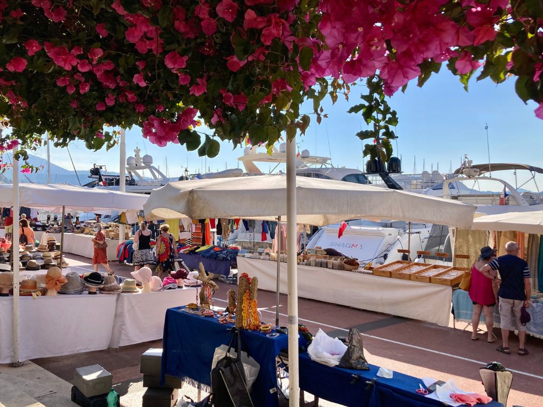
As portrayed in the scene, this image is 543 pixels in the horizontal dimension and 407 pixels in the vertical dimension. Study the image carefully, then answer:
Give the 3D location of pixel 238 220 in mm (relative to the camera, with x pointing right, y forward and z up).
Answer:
(-865, 12035, -434)

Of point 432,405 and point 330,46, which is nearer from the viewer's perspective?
point 330,46

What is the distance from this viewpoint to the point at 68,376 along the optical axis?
5.58m

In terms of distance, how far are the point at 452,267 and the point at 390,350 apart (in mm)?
3379

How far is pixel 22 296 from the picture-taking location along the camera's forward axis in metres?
6.21

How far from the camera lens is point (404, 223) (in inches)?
719

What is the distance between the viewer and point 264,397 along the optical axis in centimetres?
392

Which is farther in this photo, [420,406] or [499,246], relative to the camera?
[499,246]

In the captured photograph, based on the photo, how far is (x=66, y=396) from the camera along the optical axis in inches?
190

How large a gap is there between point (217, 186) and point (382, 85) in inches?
115

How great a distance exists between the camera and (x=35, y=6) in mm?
2143

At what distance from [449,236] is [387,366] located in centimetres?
712

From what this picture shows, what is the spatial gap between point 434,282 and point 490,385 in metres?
5.29

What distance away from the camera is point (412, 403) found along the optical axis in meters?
3.17

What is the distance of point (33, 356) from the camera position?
6140 mm

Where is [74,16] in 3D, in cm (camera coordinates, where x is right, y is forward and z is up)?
(-96, 225, 91)

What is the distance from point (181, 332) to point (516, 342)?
566 centimetres

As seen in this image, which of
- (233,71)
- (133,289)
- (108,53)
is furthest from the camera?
(133,289)

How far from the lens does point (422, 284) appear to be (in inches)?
337

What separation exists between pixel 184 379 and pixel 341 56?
4353 mm

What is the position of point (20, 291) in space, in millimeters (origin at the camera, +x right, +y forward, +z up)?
(-3421, 6315, -1195)

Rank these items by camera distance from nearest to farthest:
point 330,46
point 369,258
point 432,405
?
1. point 330,46
2. point 432,405
3. point 369,258

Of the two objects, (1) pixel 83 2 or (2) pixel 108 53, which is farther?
(2) pixel 108 53
